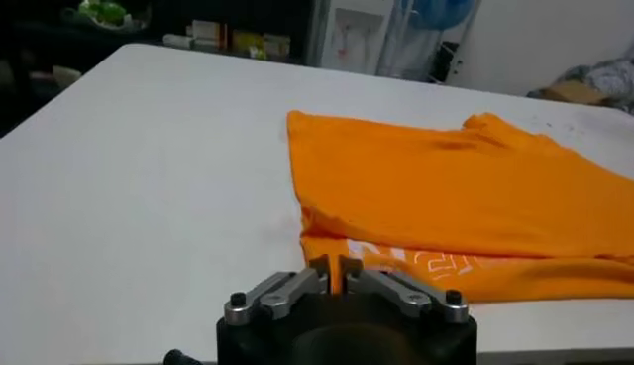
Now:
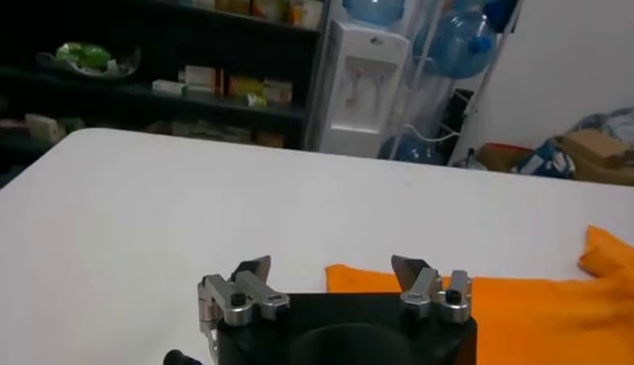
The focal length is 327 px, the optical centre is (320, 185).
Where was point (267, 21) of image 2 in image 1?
out of view
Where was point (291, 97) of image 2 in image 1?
[289, 50]
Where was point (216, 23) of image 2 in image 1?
out of view
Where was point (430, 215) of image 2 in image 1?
[368, 100]
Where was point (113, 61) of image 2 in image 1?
[128, 16]
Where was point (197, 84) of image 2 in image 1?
[203, 38]
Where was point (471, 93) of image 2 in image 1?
[456, 45]
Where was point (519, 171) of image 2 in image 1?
hidden
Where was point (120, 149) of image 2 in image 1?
[157, 55]
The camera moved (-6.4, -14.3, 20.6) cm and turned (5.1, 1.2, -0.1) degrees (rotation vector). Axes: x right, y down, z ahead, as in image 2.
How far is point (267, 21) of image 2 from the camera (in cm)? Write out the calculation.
Same point in image 1: out of view, so can't triangulate
Estimated depth ~ 136.2 cm
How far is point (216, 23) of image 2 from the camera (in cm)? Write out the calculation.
Same point in image 1: out of view, so can't triangulate
Estimated depth ~ 154.5 cm
